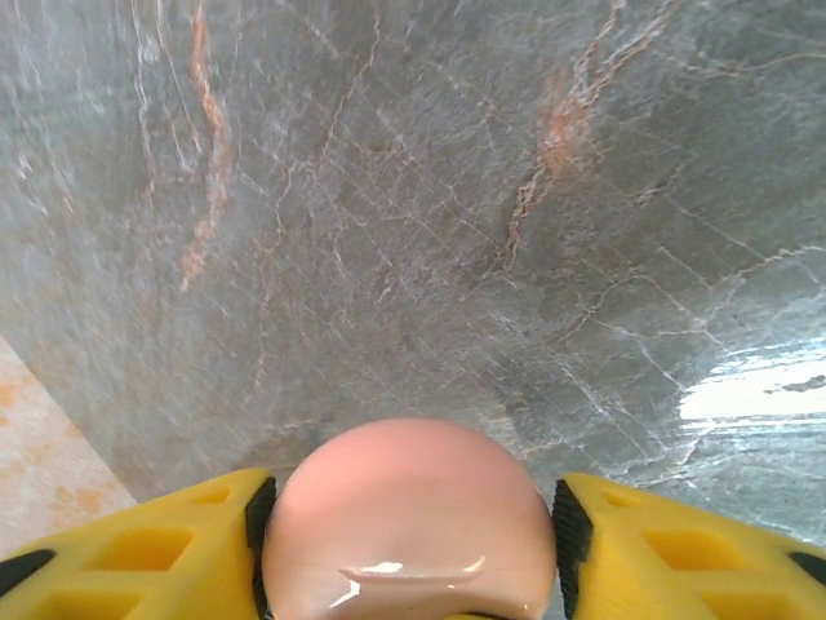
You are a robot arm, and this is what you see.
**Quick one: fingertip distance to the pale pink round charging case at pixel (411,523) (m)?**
0.018 metres

